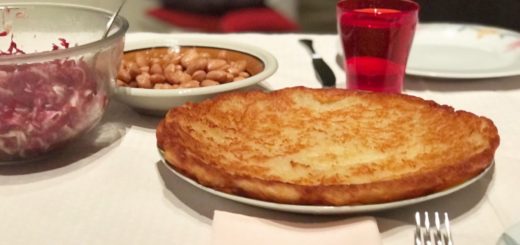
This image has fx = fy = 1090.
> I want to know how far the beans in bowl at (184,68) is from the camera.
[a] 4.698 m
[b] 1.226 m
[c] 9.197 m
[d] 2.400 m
[b]
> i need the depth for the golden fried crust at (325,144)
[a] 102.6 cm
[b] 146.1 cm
[a]
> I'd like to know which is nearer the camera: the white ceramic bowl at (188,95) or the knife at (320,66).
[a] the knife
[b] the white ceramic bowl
[b]
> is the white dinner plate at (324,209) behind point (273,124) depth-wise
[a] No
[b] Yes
[a]
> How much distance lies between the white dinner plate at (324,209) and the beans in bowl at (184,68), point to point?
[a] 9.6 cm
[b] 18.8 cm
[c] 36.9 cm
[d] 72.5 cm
[c]
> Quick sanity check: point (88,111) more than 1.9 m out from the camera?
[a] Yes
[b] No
[b]
